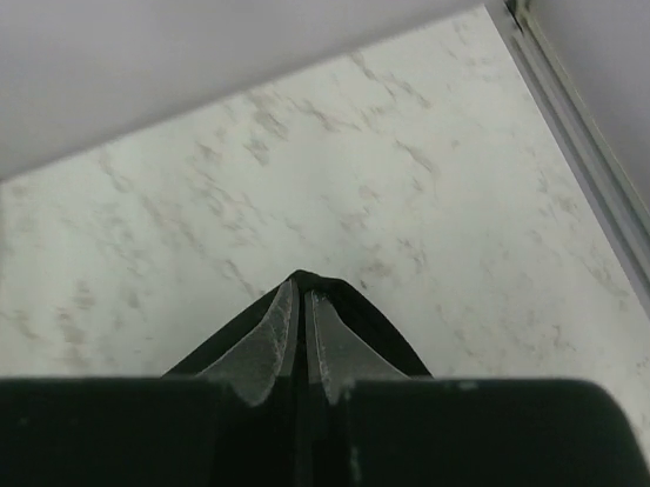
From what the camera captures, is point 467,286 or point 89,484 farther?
point 467,286

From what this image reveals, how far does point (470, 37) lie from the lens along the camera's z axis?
638mm

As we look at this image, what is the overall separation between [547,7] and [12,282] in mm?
858

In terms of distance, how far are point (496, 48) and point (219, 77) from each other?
391mm

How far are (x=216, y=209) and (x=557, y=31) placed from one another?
1.695 feet

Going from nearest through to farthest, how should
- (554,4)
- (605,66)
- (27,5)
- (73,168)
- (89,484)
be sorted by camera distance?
(89,484) → (27,5) → (605,66) → (554,4) → (73,168)

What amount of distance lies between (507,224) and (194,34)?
1.507 feet

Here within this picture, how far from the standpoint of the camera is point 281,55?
25.73 inches

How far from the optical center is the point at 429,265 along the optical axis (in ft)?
1.82

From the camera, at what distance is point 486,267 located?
1.769 feet

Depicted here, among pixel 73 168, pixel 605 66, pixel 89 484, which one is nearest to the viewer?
pixel 89 484

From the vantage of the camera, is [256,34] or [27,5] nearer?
[27,5]

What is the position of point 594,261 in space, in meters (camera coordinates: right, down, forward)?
(0.298, 0.020, 0.517)

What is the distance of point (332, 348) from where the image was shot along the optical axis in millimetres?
92

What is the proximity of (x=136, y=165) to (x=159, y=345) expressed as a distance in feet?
0.92

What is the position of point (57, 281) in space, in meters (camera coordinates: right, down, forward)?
(-0.393, 0.056, 0.658)

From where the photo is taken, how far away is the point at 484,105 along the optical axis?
1.974 ft

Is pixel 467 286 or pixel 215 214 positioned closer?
pixel 467 286

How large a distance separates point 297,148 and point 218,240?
0.553ft

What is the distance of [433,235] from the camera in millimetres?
564

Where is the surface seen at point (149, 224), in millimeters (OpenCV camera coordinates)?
(-253, -28, 654)

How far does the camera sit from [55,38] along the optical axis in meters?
0.54

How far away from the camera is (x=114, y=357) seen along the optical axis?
0.60 m
